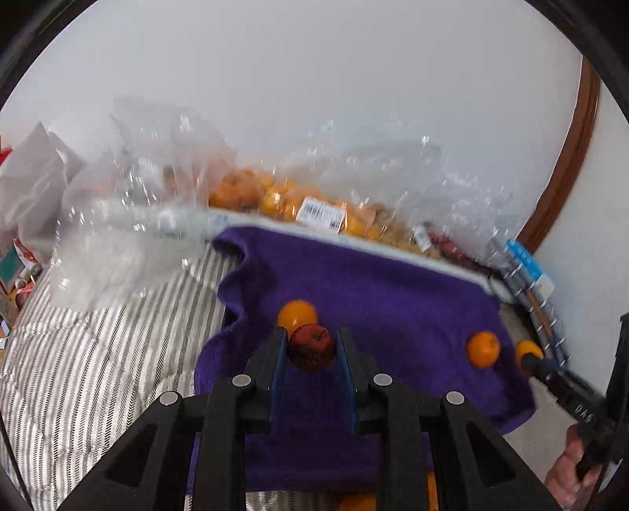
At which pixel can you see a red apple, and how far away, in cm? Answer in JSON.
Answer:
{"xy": [312, 346], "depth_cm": 11.1}

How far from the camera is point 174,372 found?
0.467 ft

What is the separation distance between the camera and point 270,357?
0.304 ft

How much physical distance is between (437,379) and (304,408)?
13.6cm

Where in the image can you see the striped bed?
(98, 353)

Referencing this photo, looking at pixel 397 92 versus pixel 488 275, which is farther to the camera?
pixel 488 275

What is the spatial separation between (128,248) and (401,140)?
1.350ft

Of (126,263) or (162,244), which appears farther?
(162,244)

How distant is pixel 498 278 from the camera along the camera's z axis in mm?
367

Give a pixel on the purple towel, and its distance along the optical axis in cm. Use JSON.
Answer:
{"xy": [393, 298], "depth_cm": 26.0}

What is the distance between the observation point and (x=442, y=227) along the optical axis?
1.103ft

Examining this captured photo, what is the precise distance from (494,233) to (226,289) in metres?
0.454

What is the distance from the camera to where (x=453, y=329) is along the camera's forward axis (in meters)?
0.247

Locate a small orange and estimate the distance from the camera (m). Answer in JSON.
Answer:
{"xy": [482, 349], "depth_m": 0.203}

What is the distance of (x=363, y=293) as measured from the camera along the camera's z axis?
0.823ft

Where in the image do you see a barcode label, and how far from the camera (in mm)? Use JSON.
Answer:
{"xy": [320, 212], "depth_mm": 302}

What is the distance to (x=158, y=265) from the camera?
0.663 feet

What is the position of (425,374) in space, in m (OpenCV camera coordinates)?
(0.109, 0.097, 0.196)

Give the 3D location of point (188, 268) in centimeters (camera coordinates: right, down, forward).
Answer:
(-11.8, -0.4, 21.4)

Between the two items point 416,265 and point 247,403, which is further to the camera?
point 416,265

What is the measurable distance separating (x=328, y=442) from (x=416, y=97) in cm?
45.5

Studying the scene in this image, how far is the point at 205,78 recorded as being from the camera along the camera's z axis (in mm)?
237
